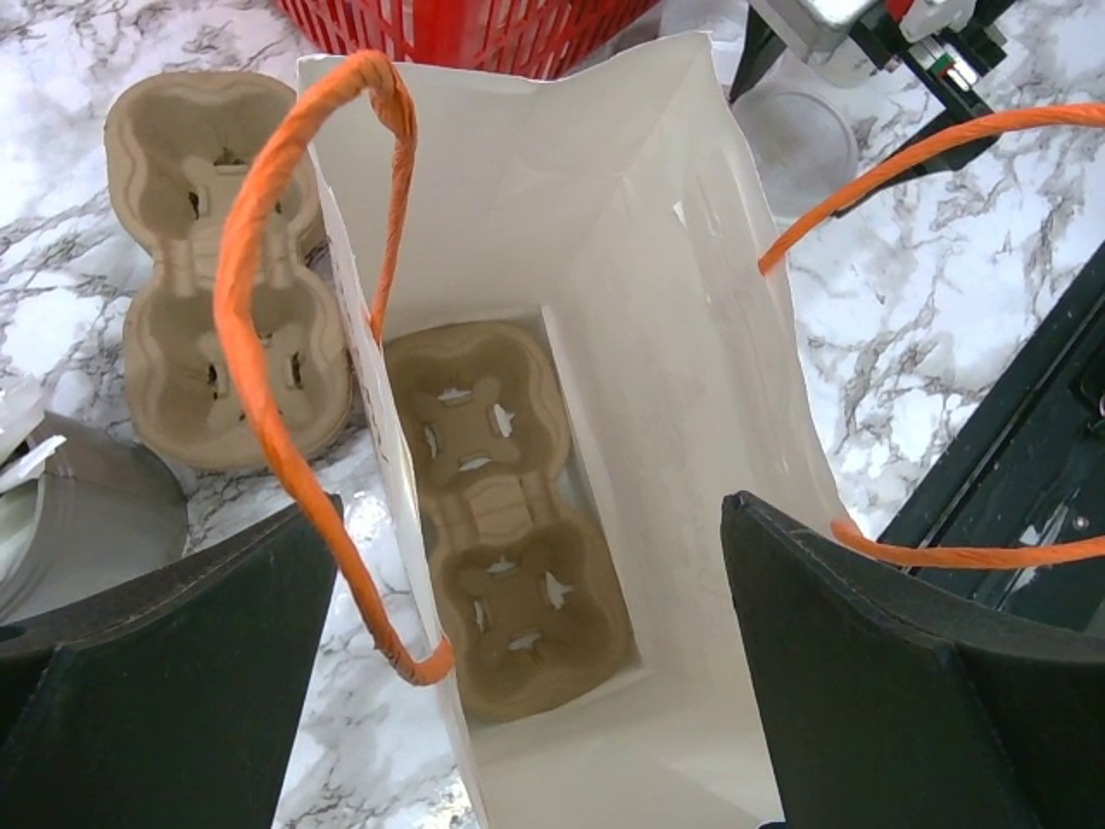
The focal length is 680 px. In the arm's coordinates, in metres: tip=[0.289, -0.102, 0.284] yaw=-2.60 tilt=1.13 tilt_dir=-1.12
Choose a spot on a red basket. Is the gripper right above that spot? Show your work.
Red basket: at (536, 38)
Spot straight below the gripper: (461, 559)
Offset right in the picture ≈ 0.027 m
Offset up in the picture ≈ 0.285 m
Picture right, in the arm's axes = (cos(yaw), sin(yaw)) = (cos(-2.60), sin(-2.60)) = (-0.857, -0.516)
Picture up, in the arm's axes = (-sin(yaw), cos(yaw)) = (0.516, -0.857)
Move = offset right × picture right + offset up × picture up = 0.027 × (-0.857, -0.516) + 0.285 × (0.516, -0.857) = (0.124, -0.258) m
New position = tip + move = (0.289, -0.102) + (0.124, -0.258) = (0.413, -0.360) m
Length of the move = √(0.124² + (-0.258)²) = 0.286 m
Lined up (within 0.02 m)? 0.286 ≥ 0.02, so no
